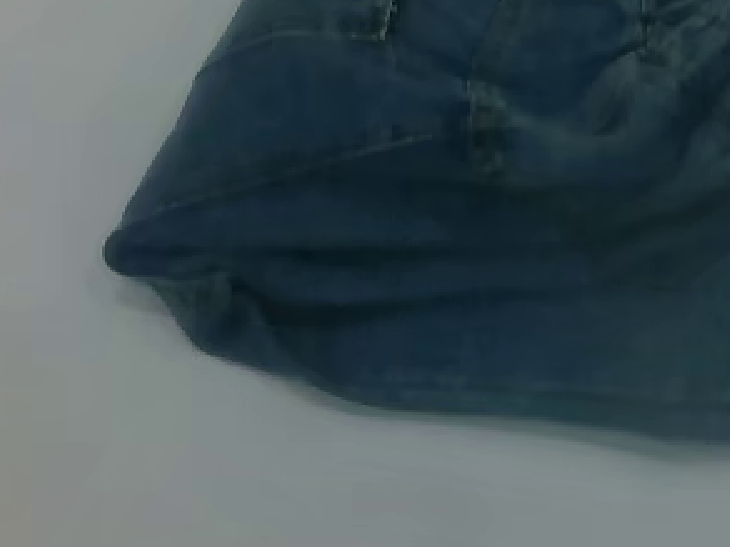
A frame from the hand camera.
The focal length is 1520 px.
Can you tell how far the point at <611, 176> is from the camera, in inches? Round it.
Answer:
20 in
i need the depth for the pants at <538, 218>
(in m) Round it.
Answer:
0.53 m
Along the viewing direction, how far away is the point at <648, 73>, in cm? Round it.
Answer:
50 cm
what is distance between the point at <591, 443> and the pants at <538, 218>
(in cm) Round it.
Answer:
8 cm
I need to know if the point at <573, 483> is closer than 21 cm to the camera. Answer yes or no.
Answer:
no
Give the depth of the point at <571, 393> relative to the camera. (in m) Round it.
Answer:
0.51 m
